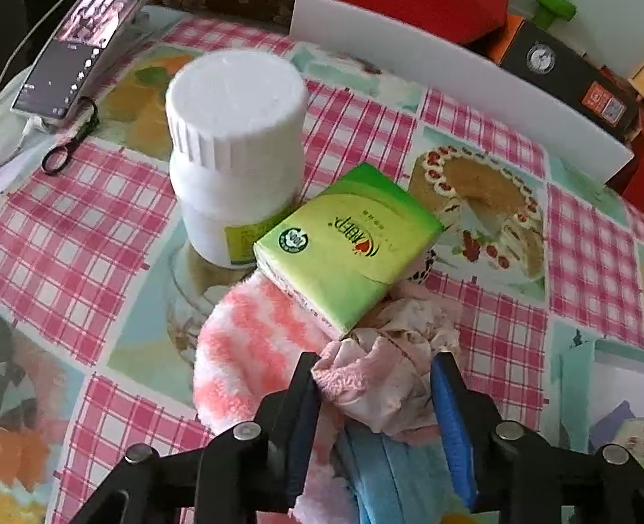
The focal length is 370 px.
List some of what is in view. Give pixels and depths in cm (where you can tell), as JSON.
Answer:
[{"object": "phone", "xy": [90, 39]}, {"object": "white bottle", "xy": [235, 146], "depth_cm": 10.9}, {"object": "crumpled pink cloth", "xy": [387, 379], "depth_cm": 11.4}, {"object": "green tissue pack", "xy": [345, 248], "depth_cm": 13.2}, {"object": "blue folded cloth", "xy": [393, 486], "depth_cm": 11.3}, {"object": "pink-and-white fuzzy sock", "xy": [250, 343], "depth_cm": 13.1}]

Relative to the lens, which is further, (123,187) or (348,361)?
(123,187)

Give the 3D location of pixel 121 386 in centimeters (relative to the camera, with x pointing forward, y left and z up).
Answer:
(15.2, 10.0, -5.9)

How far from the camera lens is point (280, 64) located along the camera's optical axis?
119 millimetres

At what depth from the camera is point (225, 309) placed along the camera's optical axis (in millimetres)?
139

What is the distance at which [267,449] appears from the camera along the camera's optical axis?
0.077m

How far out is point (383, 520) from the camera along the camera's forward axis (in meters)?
0.103

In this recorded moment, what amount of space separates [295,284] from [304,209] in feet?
0.099

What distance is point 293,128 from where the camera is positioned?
117 mm

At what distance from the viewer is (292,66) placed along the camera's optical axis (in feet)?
0.393

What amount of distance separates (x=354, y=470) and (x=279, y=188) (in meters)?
0.108

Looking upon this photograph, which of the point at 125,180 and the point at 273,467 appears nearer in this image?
the point at 273,467

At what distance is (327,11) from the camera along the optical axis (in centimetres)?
30.0

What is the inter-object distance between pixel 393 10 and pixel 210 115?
0.283 metres

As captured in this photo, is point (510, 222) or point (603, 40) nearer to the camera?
point (510, 222)

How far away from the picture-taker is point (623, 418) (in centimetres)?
16.8

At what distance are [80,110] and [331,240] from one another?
238 millimetres

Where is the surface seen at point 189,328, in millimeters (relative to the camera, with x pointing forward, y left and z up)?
(172, 66, -33)
